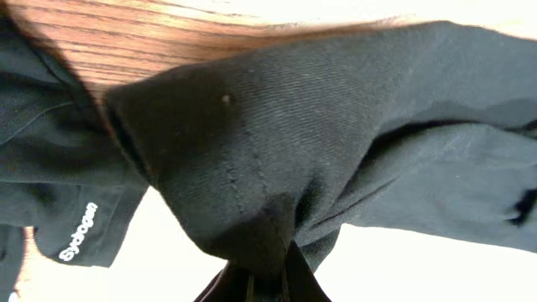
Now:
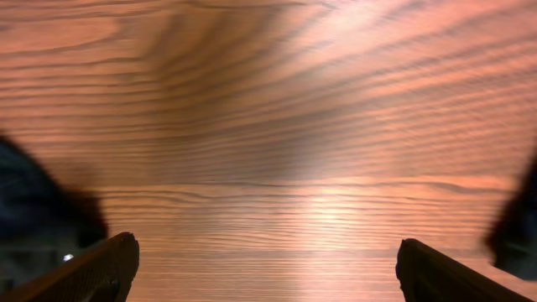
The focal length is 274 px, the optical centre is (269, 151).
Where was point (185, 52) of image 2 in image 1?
out of view
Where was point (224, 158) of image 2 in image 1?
hidden
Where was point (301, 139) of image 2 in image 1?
hidden
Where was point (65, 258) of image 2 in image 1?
[88, 207]
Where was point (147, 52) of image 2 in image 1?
out of view
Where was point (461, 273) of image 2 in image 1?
on the gripper
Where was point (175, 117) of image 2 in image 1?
hidden
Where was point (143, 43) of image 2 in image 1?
out of view
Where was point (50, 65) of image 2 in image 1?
out of view
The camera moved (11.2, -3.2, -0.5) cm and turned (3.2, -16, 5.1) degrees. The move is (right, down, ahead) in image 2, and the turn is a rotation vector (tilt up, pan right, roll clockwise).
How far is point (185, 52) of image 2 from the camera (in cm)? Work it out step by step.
In image 1: out of view, so can't triangulate
Estimated depth ~ 17.6 cm
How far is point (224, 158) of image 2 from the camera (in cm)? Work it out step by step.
In image 1: hidden, so can't triangulate
Estimated depth ~ 20.7 cm
